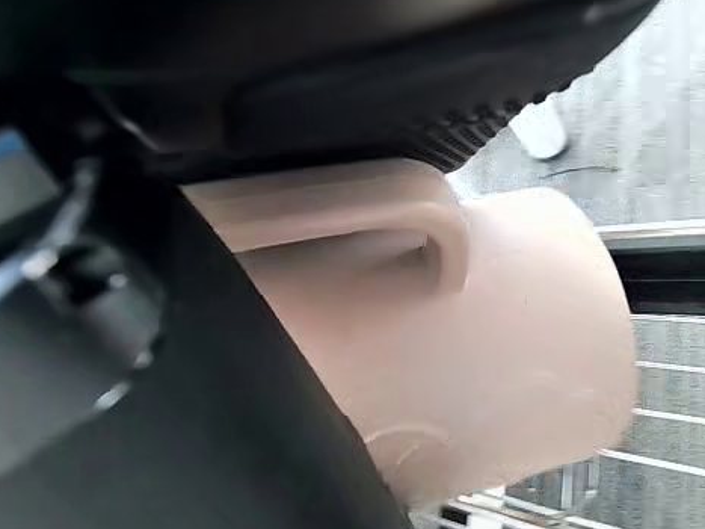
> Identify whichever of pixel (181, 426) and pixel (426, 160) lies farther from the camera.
Pixel (426, 160).
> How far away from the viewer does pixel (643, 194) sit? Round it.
Around 55cm.
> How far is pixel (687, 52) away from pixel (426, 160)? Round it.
Around 70cm.
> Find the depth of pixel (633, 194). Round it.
Around 55cm.
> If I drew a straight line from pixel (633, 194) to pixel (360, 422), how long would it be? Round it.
Around 60cm.
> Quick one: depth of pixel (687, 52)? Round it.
Around 57cm.
